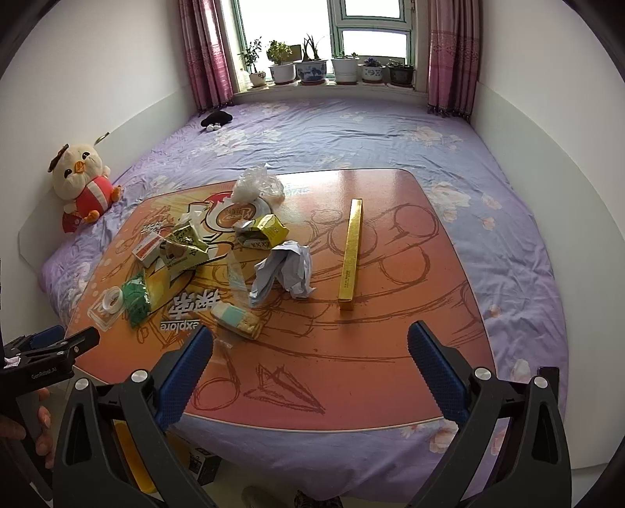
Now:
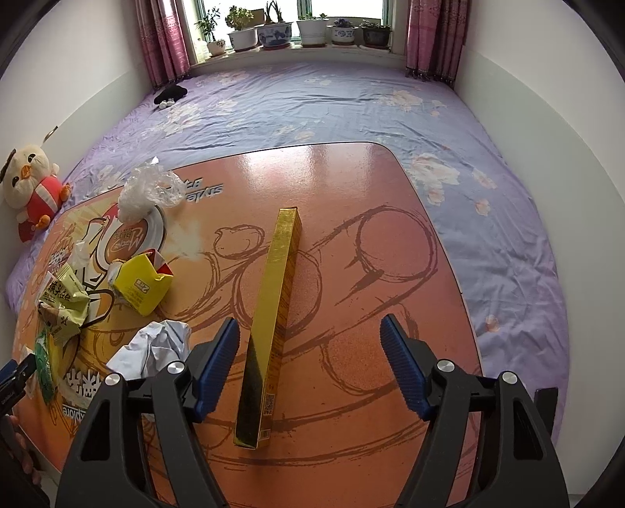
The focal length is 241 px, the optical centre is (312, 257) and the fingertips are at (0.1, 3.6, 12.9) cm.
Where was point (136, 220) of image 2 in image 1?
[244, 203]
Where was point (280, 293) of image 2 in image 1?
[358, 236]
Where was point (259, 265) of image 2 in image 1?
[342, 227]
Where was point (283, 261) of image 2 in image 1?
[358, 221]
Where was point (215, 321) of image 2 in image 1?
[318, 252]
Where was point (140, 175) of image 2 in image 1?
[253, 172]
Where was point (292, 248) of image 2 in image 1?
[361, 218]
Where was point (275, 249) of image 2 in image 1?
[353, 217]
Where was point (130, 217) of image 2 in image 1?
[243, 199]
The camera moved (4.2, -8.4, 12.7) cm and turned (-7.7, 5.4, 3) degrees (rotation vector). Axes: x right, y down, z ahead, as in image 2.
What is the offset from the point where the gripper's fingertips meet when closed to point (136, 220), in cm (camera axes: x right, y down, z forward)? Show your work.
Same point in image 1: (244, 203)
Lens distortion: too large to triangulate
Depth by eye ≈ 19.4 cm
Right of the camera ≈ -17.8 cm
Down from the camera ≈ -3.7 cm
From the fingertips = (right, down, depth) − fingertips = (-17.8, -3.7, 19.4) − (0.1, 3.6, 12.9) = (-17.9, -7.3, 6.5) cm
Would closing now pinch that exact spot? no
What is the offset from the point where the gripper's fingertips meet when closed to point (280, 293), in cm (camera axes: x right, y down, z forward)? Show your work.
Same point in image 1: (358, 236)
Lens distortion: small
With the camera's turn undone = (358, 236) rotated by (7.7, -5.4, -3) degrees = (333, 201)
Parallax in y = 201 − 293 = -92 px
Pixels from centre = 201 − 257 = -56 px
Depth = (focal length × move down − pixels from centre × move ahead) / parallax = (241 × (-8.4) − (-56) × 12.7) / (-92) = (-2024.4 − (-711.2)) / (-92) = -1313.2 / (-92) = 14.3 cm
Right of the camera = (x − centre x) × depth / focal length = (280 − 312) × 14.3 / 241 = -1.9 cm
Down from the camera = (y − centre y) × depth / focal length = (293 − 257) × 14.3 / 241 = 2.1 cm
From the fingertips = (right, down, depth) − fingertips = (-1.9, 2.1, 14.3) − (0.1, 3.6, 12.9) = (-2.0, -1.5, 1.4) cm
Would closing now pinch that exact spot? no
